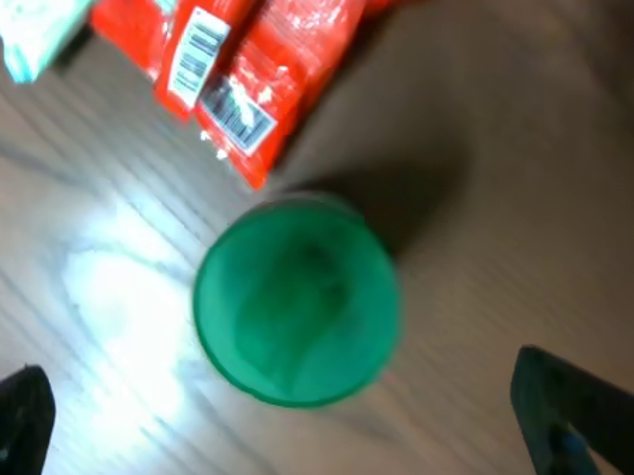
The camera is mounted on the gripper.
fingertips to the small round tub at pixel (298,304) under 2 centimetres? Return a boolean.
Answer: false
